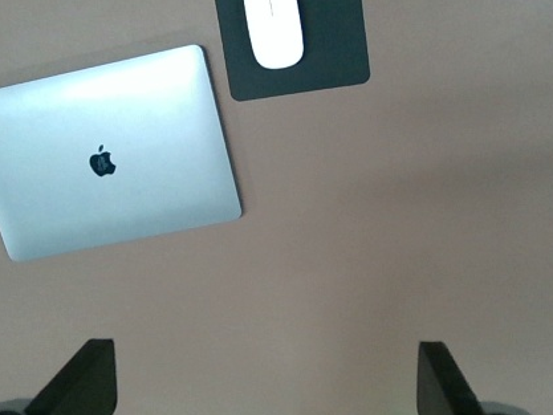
- Taking depth into account, what's the distance between pixel column 214, row 49 and pixel column 149, row 381?
- 446 mm
- Let me know the depth of pixel column 149, row 381.
- 715 mm
- Give me the difference in range between pixel column 220, row 409 and pixel column 316, row 12, the first being farther.
- 152 mm
- Compute the norm of the vector from pixel column 423, row 269 to pixel column 219, row 147.
- 297 mm
- distance camera pixel column 397, row 207
- 628 mm
- What's the camera's distance to pixel column 423, row 269?
- 649 mm
- Depth estimate for pixel column 219, row 147, please.
- 612 mm
